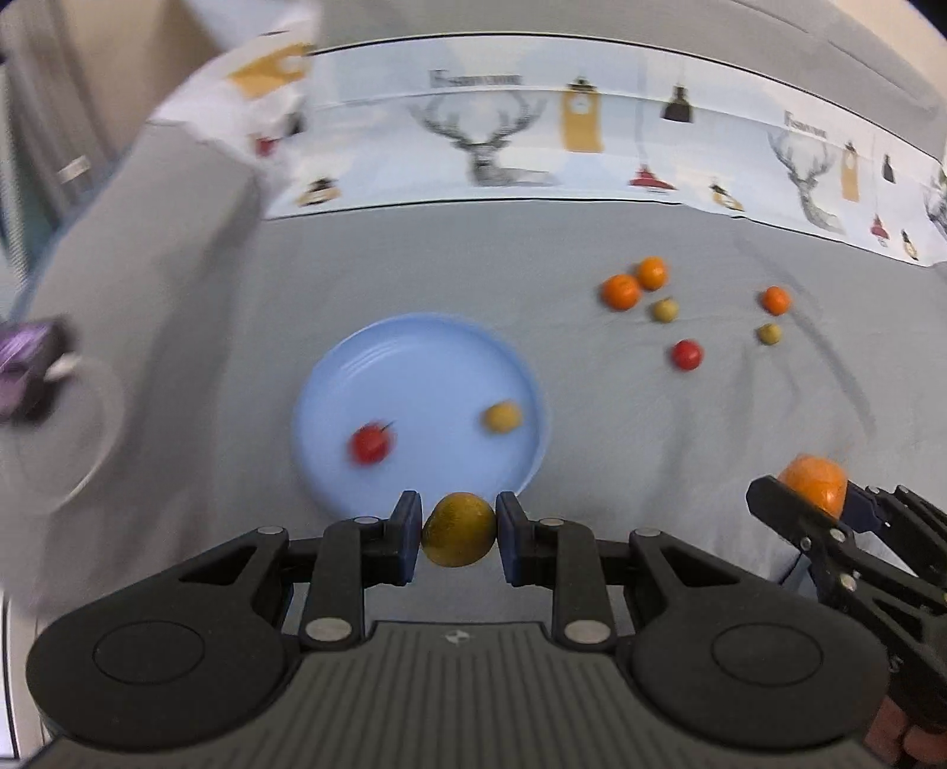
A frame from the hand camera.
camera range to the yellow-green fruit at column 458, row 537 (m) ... 0.133
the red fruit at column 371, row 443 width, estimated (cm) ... 3.8
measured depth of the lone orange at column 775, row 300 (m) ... 0.430
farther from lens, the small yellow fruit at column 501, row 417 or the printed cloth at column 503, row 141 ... printed cloth
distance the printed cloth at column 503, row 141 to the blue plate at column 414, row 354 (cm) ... 39.5
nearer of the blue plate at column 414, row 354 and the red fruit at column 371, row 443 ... red fruit
